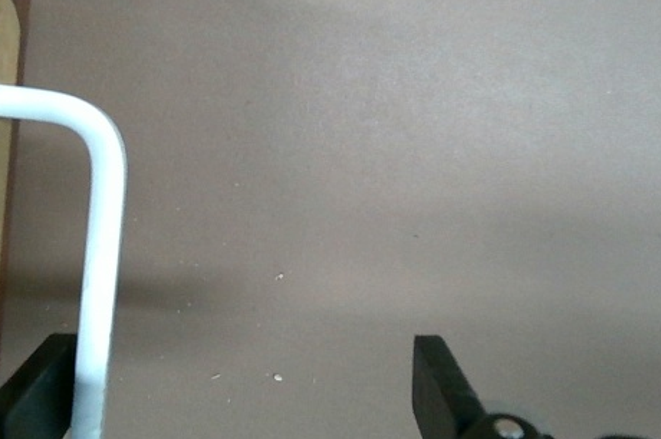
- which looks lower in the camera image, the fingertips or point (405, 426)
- point (405, 426)
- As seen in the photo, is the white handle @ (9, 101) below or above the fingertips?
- above
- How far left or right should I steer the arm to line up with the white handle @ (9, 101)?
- 0.052 m to the left
